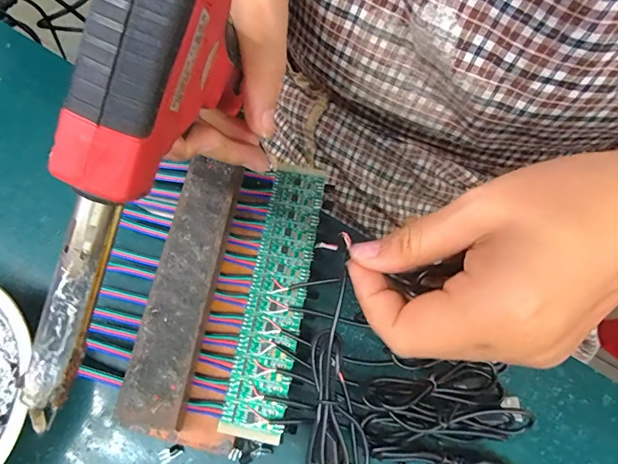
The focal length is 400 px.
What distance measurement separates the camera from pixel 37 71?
299 mm

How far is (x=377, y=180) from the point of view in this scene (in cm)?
32.9

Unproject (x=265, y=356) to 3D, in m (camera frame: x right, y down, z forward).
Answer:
(-0.025, 0.070, 0.226)

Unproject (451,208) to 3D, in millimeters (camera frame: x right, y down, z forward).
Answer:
(60, -10, 177)

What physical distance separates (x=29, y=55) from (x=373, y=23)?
0.880 feet

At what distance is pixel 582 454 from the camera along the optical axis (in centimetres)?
24.6

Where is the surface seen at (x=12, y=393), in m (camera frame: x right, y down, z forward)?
(-0.165, 0.090, 0.210)

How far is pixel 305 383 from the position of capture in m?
0.221

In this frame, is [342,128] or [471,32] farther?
[342,128]

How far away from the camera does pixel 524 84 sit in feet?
0.708

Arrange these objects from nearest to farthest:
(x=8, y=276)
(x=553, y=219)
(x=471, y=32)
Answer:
(x=553, y=219)
(x=471, y=32)
(x=8, y=276)

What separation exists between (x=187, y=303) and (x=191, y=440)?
0.071 metres

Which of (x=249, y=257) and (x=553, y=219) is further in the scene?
(x=249, y=257)

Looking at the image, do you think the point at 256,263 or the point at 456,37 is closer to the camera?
the point at 456,37

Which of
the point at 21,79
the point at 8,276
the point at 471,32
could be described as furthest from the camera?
the point at 21,79

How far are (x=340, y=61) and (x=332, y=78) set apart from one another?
0.016m

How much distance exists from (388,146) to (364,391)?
0.584 ft

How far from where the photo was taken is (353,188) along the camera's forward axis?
34.3 cm

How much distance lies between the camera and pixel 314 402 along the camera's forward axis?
0.217 meters

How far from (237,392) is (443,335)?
0.118m

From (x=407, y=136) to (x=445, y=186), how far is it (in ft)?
0.156

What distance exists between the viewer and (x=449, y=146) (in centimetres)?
31.0

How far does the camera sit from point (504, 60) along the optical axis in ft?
0.693
